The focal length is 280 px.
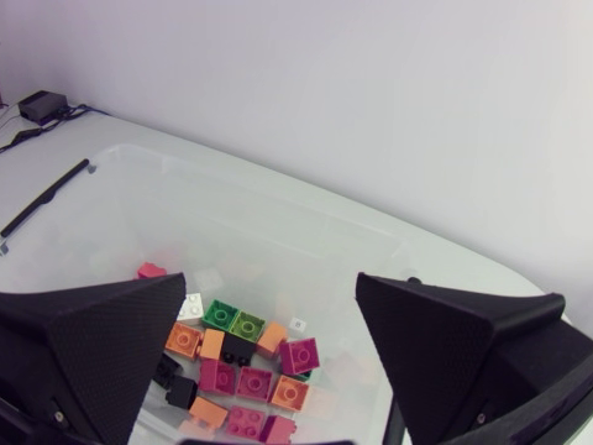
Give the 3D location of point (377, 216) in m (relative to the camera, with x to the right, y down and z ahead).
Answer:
(0.144, -0.009, 0.487)

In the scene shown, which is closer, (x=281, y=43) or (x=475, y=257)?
(x=281, y=43)

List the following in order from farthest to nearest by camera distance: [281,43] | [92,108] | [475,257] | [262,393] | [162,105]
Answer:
[92,108] > [162,105] > [475,257] > [281,43] > [262,393]

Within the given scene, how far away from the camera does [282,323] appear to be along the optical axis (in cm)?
29.1

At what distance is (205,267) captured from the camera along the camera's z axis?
274 millimetres

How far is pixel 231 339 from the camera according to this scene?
0.858 ft

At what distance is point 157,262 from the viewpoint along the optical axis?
0.977 feet

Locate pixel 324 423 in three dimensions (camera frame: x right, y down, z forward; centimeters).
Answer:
(3.4, 21.1, 24.0)

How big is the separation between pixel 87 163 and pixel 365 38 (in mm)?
386

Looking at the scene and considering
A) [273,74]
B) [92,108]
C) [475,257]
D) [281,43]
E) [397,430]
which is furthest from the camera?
[92,108]

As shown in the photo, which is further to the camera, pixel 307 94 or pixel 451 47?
pixel 307 94

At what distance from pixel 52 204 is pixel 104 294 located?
184mm

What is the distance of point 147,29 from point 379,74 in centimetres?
47.3

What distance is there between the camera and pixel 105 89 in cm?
56.5

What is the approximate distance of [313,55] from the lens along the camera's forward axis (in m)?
0.380

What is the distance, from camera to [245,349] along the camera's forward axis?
0.255 m

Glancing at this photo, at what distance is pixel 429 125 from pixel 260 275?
338 mm

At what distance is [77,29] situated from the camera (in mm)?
455

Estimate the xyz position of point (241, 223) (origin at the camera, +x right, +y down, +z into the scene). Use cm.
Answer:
(-4.5, 0.1, 22.7)

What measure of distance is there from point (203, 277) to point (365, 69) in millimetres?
362

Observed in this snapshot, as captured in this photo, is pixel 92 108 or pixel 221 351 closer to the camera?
pixel 221 351

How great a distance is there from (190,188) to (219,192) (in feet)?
0.090

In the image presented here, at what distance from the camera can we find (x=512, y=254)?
0.450 metres
